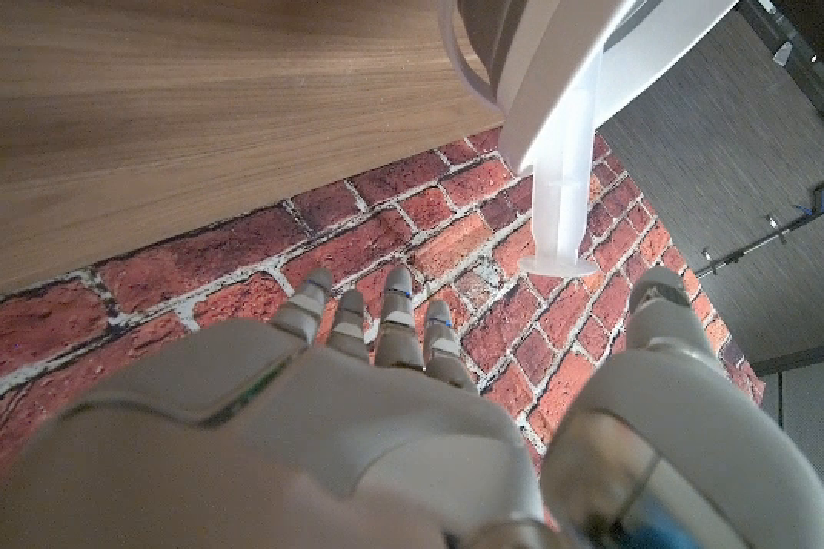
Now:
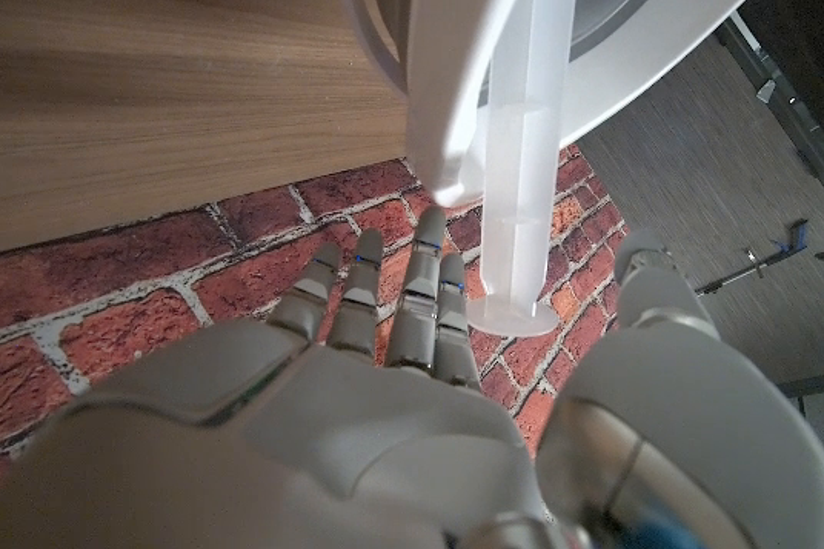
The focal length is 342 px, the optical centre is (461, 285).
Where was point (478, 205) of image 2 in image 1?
[507, 186]
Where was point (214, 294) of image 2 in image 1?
[298, 275]
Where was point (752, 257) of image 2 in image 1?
[774, 224]
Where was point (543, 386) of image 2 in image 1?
[576, 349]
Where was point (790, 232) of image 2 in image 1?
[813, 195]
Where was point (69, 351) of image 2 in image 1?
[201, 323]
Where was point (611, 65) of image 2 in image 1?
[636, 53]
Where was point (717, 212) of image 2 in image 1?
[735, 181]
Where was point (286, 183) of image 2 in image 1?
[343, 178]
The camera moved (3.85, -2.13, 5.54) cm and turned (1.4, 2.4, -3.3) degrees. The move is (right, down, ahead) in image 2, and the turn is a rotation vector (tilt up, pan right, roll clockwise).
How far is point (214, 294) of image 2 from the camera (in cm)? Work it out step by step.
Match in image 1: (298, 275)
Lens distortion: small
With the camera's turn undone = (298, 275) rotated by (-1.4, -2.4, 3.3) degrees = (281, 273)
Parallax in x = 281 − 214 = 67 px
Pixels from centre = 281 − 461 = -180 px
Depth = (focal length × move right − pixels from centre × move ahead) / parallax = (342 × 3.85 − (-180) × 5.54) / 67 = (1316.7 − (-997.2)) / 67 = 2313.9 / 67 = 34.5 cm
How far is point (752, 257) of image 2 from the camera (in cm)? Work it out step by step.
Match in image 1: (774, 224)
Lens distortion: small
With the camera's turn undone = (774, 224) rotated by (-1.4, -2.4, 3.3) degrees = (750, 252)
Parallax in y = 252 − 257 = -5 px, too small to triangulate
Depth by eye ≈ 161.0 cm
